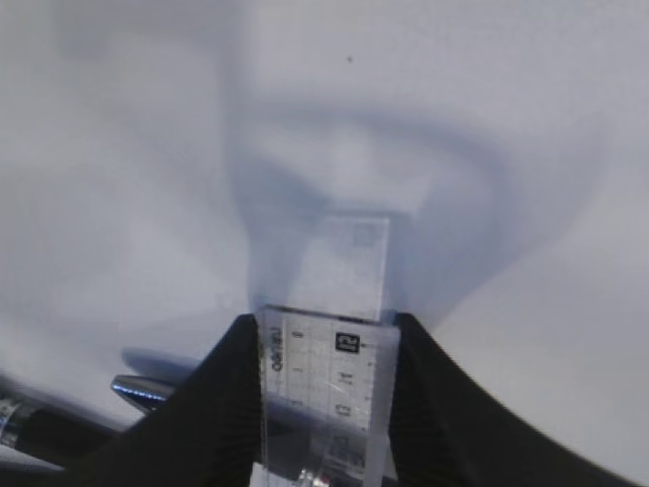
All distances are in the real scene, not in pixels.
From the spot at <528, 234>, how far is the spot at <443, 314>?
2.7 cm

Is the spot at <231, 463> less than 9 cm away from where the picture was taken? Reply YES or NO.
YES

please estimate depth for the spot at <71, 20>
10.0 cm

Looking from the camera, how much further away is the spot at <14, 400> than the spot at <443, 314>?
2.6 cm

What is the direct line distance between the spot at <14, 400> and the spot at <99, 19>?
11.1 cm

